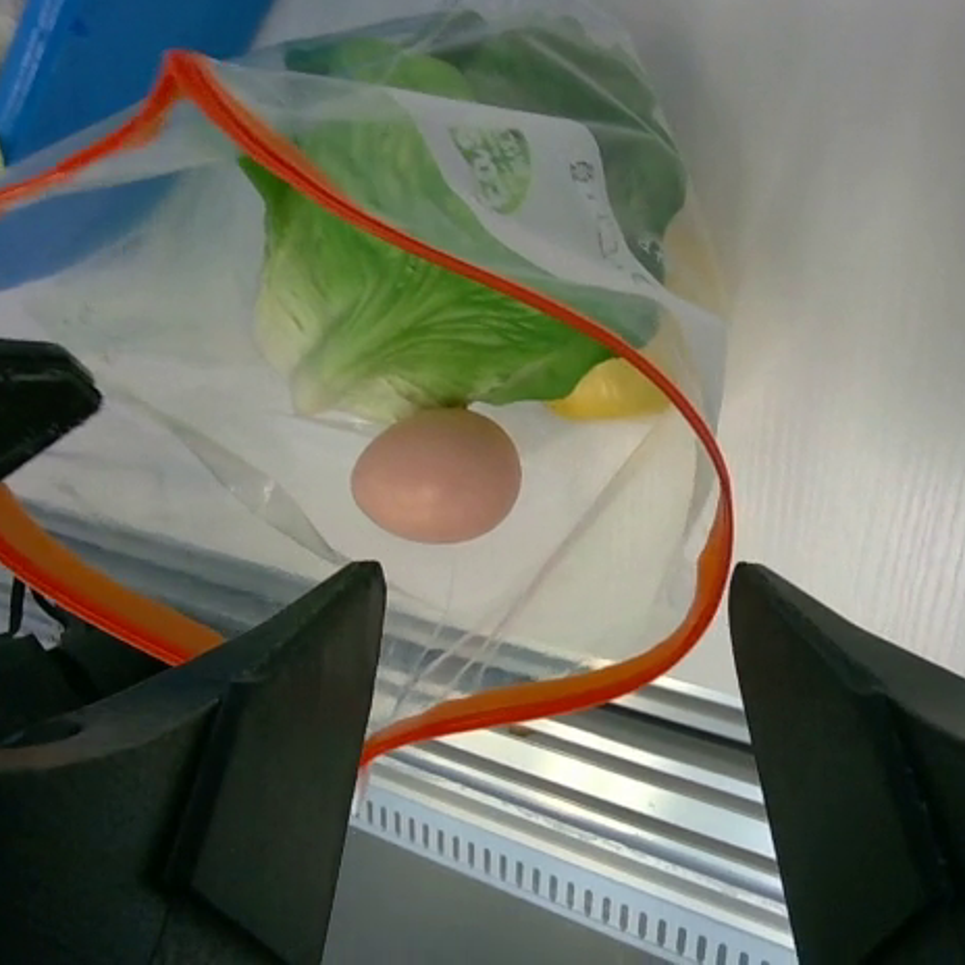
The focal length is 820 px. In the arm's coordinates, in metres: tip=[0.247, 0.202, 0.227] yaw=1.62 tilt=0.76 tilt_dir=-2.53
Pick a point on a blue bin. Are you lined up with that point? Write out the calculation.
Blue bin: at (100, 28)
Going straight down, the gripper lands at: (798, 404)
Gap right in the image: about -0.251 m
Gap up in the image: about 0.149 m
Image right, in the arm's axes = (cos(yaw), sin(yaw)) = (cos(1.62), sin(1.62)) = (-0.049, 0.999)
Image up, in the arm's axes = (-sin(yaw), cos(yaw)) = (-0.999, -0.049)
Move = gap right * image right + gap up * image up = -0.251 * (-0.049, 0.999) + 0.149 * (-0.999, -0.049) = (-0.137, -0.258) m
New position = tip + move = (0.247, 0.202) + (-0.137, -0.258) = (0.110, -0.056) m
Length of the move = sqrt((-0.137)^2 + (-0.258)^2) = 0.292 m
Lined up (within 0.02 m)? 0.292 >= 0.02, so no
